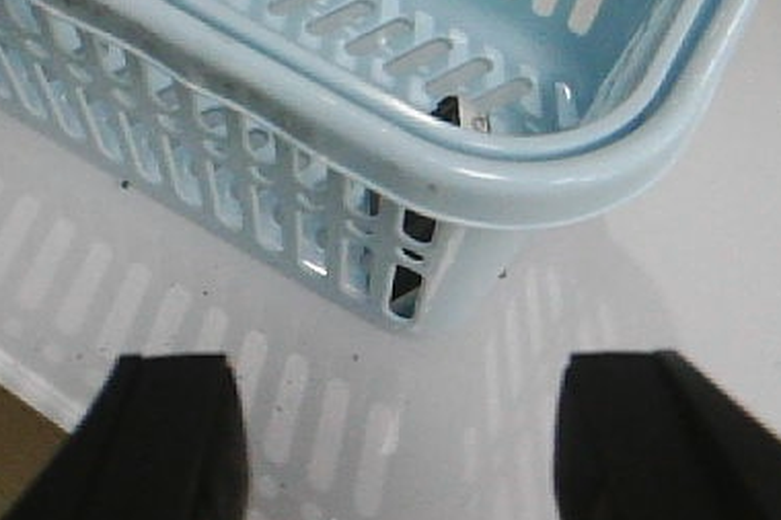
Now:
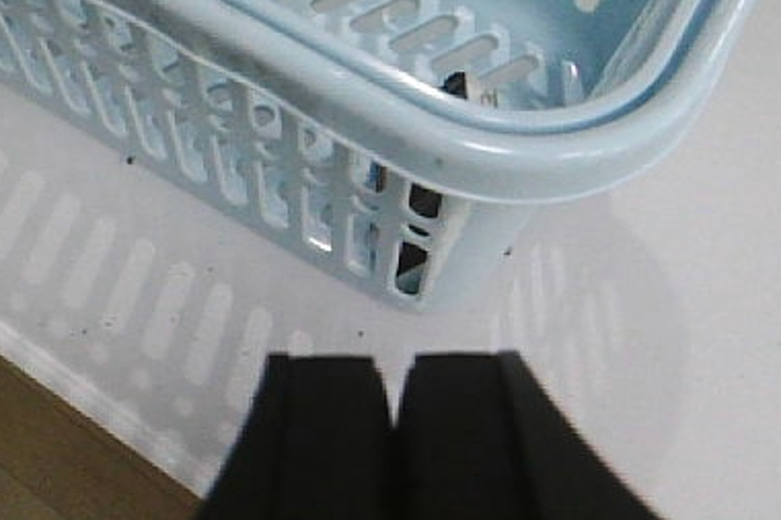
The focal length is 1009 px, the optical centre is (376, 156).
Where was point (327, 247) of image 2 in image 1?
[322, 270]
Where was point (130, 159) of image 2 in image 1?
[125, 183]
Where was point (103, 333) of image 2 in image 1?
[98, 359]
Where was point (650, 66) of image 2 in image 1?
[643, 90]
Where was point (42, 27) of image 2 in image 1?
[37, 53]
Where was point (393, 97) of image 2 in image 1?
[387, 124]
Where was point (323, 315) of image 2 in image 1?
[319, 338]
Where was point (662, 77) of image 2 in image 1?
[655, 101]
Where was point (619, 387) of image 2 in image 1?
hidden
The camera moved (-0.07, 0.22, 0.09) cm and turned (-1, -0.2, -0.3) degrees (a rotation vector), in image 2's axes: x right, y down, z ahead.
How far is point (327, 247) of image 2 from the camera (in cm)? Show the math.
Same point in image 1: (322, 270)
Lens distortion: small
With the camera's turn undone = (322, 270) rotated by (1, 0.2, 0.3) degrees = (325, 252)
Shift in y = 252 − 247 = 5 px, too small to triangulate
Depth ≈ 40.0 cm
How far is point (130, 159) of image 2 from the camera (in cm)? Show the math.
Same point in image 1: (125, 183)
Lens distortion: small
With the camera's turn undone = (125, 183) rotated by (1, 0.2, 0.3) degrees = (129, 164)
Shift in y = 164 − 159 = 5 px, too small to triangulate
Depth ≈ 43.5 cm
